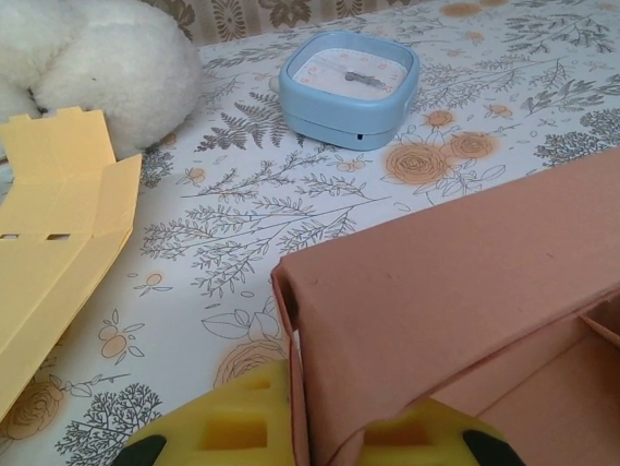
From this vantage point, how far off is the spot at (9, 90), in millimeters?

279 mm.

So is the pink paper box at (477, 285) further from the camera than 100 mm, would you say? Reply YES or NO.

NO.

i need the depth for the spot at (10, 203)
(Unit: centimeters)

29.0 cm.

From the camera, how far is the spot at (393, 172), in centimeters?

28.0 cm.

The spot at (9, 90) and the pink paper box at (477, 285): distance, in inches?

12.9 in.

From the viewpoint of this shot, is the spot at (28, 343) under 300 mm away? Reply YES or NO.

YES.

